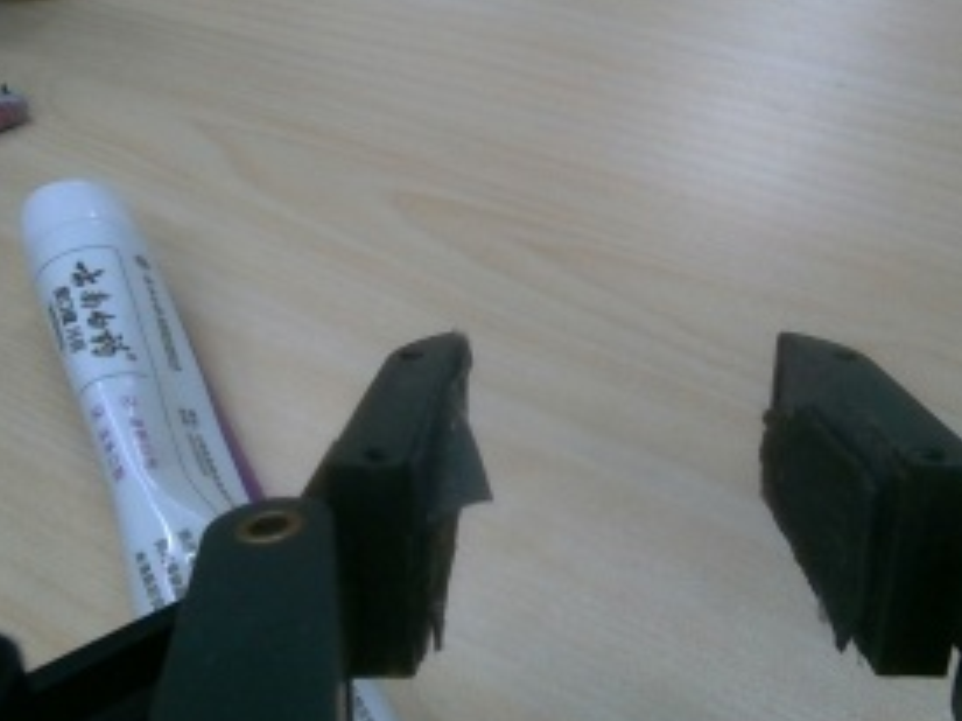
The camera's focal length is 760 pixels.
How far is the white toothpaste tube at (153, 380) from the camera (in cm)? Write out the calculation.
True size ≈ 2.7 cm
Edges: (82, 403), (199, 367)
Size in pixels = √((199 - 82)² + (403 - 367)²) = 122 px
Depth = focal length × true size / size in pixels = 760 × 2.7 / 122 = 16.8 cm
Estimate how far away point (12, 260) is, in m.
0.232
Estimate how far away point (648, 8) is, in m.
0.307
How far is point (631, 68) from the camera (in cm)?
28.3
